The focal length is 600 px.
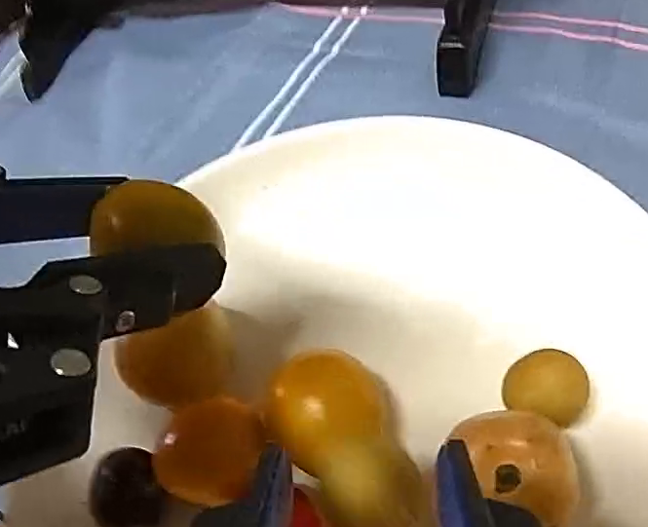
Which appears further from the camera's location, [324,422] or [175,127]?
[175,127]

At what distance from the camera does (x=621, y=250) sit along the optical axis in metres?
0.189

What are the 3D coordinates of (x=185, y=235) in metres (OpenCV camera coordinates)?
(-0.038, -0.008, 0.161)

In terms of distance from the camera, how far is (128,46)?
42.2 centimetres

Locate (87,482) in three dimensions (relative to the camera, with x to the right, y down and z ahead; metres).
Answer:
(-0.093, 0.083, 0.208)

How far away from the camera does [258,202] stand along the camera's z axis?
0.837 feet

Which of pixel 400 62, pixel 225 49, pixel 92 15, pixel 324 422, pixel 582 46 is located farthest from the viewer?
pixel 92 15

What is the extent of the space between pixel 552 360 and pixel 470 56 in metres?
0.180

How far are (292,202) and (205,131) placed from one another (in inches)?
4.01

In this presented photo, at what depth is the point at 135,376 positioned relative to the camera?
0.207m

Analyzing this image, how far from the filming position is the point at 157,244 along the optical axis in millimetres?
156

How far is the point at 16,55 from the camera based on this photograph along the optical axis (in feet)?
1.562

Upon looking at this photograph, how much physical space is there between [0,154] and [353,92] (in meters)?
0.264

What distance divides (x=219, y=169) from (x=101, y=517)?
0.148m

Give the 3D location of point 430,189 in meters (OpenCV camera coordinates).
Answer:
(0.042, -0.030, 0.236)

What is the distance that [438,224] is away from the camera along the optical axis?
0.759 ft

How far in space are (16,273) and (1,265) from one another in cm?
1.7

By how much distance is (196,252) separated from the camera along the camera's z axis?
0.488ft

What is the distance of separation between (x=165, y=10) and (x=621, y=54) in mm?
340

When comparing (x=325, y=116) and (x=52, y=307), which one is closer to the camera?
(x=52, y=307)

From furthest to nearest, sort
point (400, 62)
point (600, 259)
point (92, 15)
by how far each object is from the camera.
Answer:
point (92, 15), point (400, 62), point (600, 259)

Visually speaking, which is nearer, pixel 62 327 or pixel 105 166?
pixel 62 327

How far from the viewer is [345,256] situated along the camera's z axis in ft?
0.787
